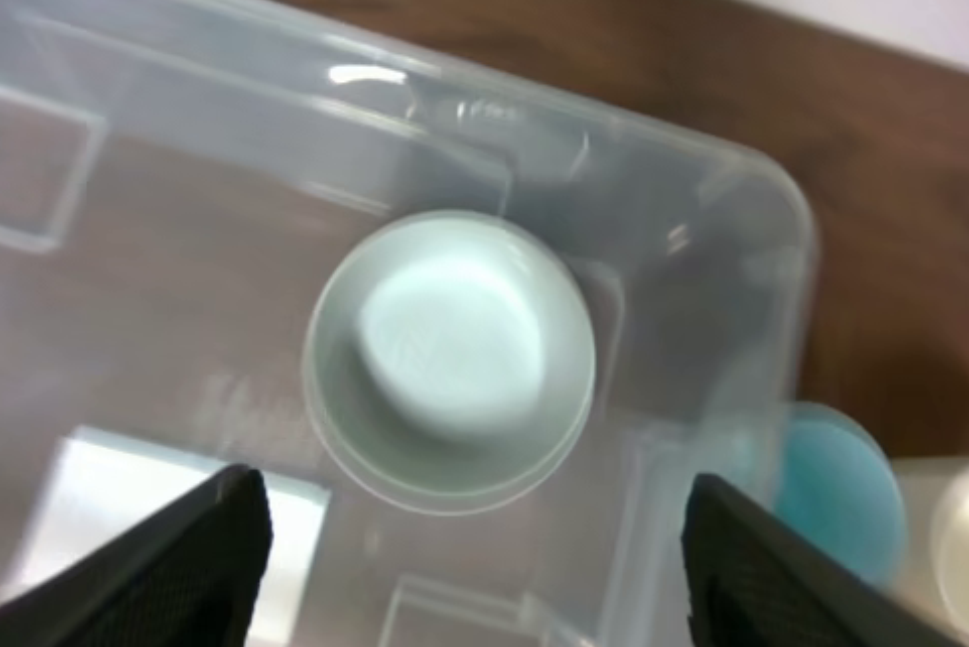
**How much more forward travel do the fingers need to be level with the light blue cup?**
roughly 12.9 cm

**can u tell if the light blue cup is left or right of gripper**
right

